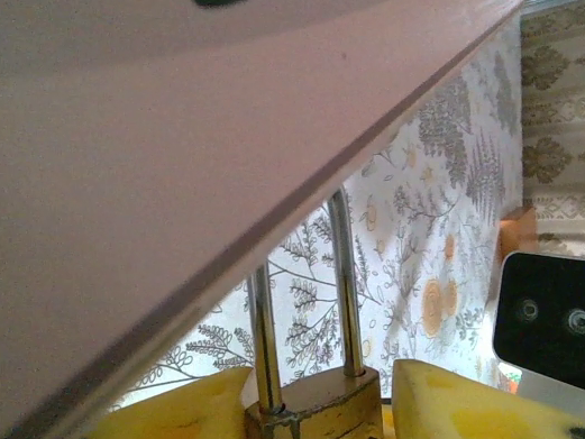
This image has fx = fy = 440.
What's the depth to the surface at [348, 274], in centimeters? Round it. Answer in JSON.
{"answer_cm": 9}
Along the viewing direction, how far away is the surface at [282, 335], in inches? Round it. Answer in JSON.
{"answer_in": 7}
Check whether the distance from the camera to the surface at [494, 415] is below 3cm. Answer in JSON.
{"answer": false}
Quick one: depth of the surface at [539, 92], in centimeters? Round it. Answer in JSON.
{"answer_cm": 64}
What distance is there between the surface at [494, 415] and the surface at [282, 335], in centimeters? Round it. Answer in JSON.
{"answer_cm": 11}
